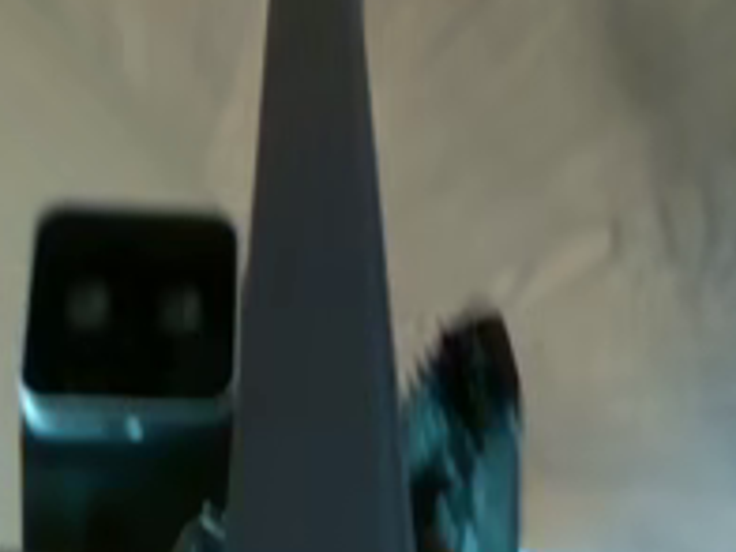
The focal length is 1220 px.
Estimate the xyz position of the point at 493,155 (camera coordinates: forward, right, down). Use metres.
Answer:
(0.465, 0.048, -0.047)

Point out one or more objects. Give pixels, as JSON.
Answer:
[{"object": "phone", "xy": [313, 332]}]

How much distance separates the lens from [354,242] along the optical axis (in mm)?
86

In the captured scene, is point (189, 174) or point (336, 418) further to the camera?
point (189, 174)

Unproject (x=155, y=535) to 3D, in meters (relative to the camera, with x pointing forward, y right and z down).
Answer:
(0.213, -0.036, 0.044)

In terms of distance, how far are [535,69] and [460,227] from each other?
15.3cm

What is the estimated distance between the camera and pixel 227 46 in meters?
0.622

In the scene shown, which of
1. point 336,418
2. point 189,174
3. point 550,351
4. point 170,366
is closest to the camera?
point 336,418

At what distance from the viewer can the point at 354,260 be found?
3.34 inches

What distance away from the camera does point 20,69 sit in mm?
881

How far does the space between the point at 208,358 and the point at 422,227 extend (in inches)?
13.75

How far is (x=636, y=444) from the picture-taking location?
558 mm

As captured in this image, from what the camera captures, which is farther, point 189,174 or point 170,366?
point 189,174

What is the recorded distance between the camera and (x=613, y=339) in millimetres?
497

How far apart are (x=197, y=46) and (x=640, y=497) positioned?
328 millimetres

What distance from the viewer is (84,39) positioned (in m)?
0.855

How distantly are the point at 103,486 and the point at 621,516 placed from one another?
46.4cm

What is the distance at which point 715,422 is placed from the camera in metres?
0.475
